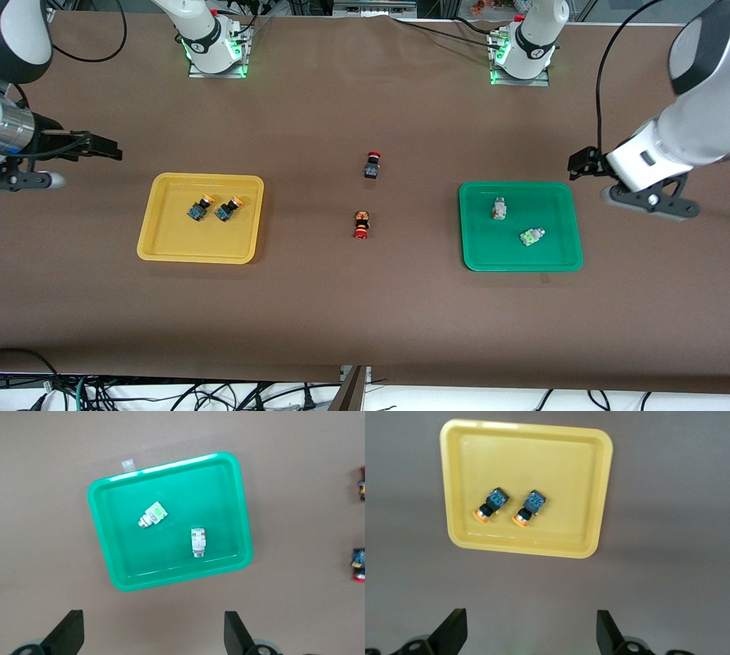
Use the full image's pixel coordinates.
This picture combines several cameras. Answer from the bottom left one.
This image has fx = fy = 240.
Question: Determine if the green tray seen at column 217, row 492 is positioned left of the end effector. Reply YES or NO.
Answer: NO

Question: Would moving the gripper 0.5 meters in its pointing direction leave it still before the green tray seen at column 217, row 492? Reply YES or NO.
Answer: NO

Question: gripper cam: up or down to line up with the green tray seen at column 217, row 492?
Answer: Up

